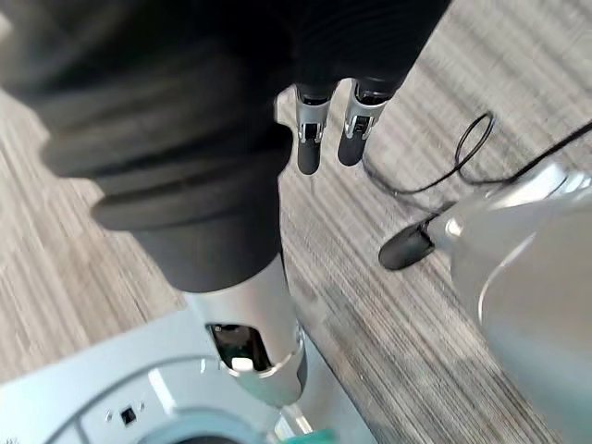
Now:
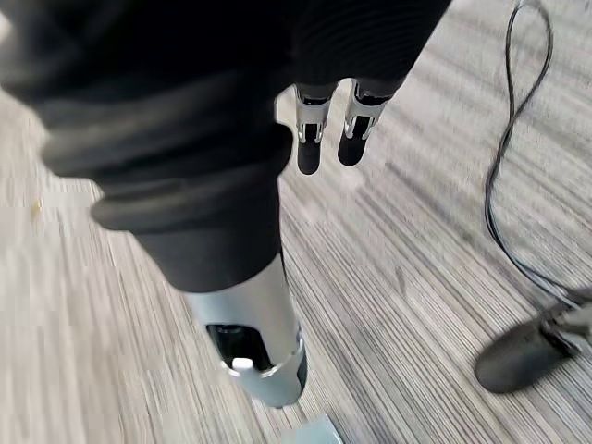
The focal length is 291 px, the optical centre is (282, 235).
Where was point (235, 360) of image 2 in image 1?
on the gripper
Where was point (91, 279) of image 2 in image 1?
[60, 205]
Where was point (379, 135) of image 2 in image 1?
hidden
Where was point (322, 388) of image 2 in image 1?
hidden
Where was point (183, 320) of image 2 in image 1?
hidden
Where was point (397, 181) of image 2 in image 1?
hidden
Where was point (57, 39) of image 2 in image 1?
on the gripper
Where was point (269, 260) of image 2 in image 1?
on the gripper
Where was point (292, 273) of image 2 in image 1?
hidden
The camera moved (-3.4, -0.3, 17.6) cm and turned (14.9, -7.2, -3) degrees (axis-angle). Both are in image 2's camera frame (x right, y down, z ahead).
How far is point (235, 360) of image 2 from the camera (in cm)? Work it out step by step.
Match in image 1: it moves with the camera, so can't triangulate
Estimated depth ≈ 6.8 cm
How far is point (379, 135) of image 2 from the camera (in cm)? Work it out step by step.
Match in image 1: hidden, so can't triangulate
Estimated depth ≈ 53.6 cm
